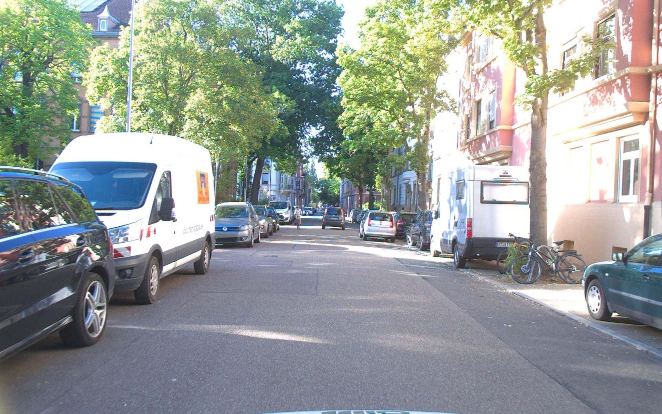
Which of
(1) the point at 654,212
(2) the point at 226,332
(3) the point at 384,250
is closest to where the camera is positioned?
(2) the point at 226,332

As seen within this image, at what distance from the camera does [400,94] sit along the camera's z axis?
87.6ft

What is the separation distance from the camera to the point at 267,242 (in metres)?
22.7

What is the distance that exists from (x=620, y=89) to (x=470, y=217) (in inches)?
194

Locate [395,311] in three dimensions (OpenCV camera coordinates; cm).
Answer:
(89, 154, 834)

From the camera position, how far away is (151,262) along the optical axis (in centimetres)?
799

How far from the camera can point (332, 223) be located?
38.2 m

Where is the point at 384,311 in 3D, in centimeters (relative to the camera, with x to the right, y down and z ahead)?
(71, 153, 830)

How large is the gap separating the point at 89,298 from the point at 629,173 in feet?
47.9

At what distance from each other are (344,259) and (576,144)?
8.44m

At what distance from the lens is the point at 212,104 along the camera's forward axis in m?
22.8

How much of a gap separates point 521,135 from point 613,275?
50.4 ft

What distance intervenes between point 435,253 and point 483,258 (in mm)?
3293

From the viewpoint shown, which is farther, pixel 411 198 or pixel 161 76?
pixel 411 198

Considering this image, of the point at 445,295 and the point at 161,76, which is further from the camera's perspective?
the point at 161,76

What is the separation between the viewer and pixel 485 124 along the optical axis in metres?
26.0

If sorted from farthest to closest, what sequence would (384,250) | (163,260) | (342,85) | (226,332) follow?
(342,85), (384,250), (163,260), (226,332)

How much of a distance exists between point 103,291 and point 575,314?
7.18 metres

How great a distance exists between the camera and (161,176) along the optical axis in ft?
29.3

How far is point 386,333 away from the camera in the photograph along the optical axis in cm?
684

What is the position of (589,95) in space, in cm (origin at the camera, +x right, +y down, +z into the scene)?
(728, -298, 1601)

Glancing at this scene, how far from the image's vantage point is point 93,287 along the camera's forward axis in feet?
19.8
